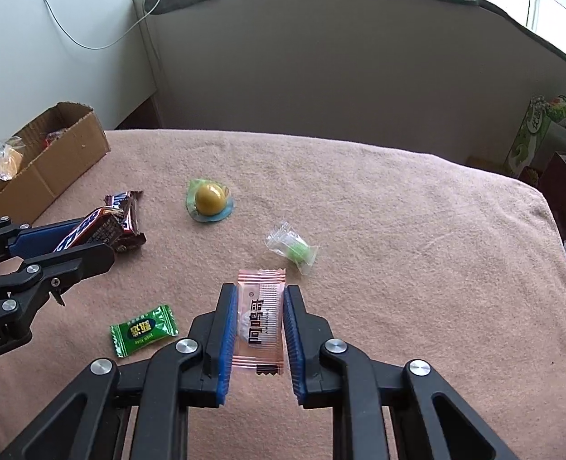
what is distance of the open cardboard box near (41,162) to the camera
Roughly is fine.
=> About 21 centimeters.
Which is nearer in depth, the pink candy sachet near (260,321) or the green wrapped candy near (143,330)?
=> The pink candy sachet.
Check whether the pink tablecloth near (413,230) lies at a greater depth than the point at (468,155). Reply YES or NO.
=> NO.
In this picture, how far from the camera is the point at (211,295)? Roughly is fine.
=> The camera is 18 centimeters from the point at (211,295).
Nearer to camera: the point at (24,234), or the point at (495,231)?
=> Going with the point at (24,234).
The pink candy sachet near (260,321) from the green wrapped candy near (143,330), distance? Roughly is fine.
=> 10 centimeters or so.
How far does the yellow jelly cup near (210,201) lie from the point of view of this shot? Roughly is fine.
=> That's 22 centimeters.
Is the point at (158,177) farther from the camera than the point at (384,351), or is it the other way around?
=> That would be the point at (158,177).
